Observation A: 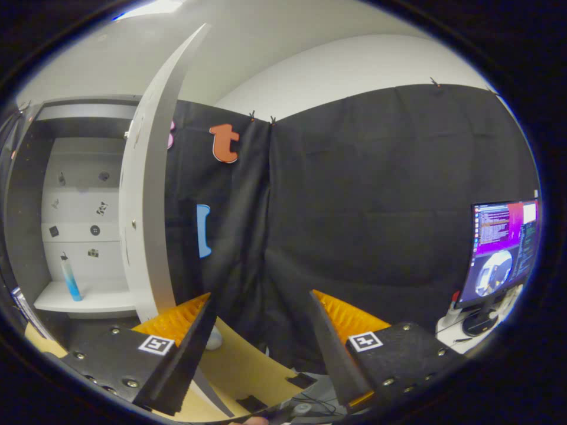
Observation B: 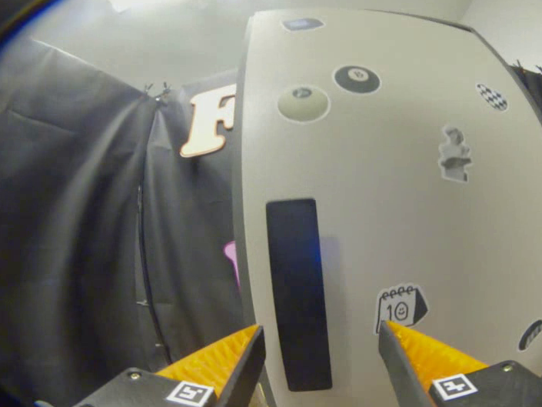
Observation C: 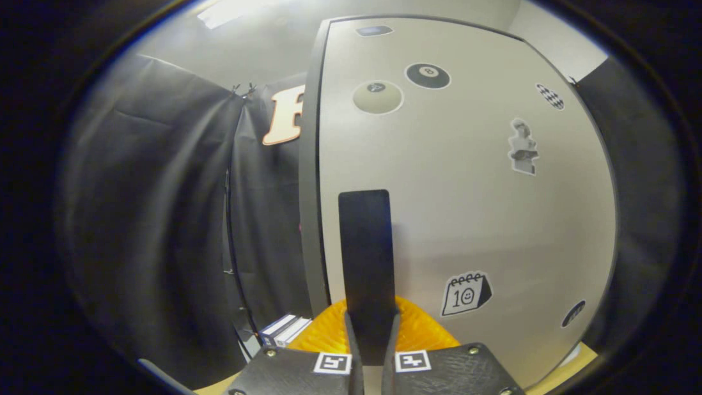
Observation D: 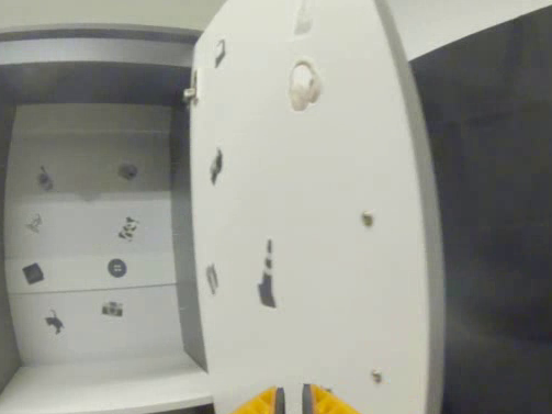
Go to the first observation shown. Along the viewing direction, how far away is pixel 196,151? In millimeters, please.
896 mm
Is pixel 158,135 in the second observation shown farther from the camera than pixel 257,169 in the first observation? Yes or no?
No
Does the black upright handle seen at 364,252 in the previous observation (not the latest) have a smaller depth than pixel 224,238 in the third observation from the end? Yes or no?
Yes
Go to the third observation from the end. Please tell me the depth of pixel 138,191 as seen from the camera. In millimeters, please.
784 mm
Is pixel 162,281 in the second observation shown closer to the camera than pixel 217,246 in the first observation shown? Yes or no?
Yes
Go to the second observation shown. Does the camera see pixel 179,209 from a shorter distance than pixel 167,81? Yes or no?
Yes
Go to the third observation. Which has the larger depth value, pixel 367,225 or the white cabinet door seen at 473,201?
The white cabinet door seen at 473,201
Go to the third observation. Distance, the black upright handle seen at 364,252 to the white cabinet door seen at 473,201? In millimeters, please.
101 mm
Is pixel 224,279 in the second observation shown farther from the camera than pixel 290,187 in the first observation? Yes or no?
No
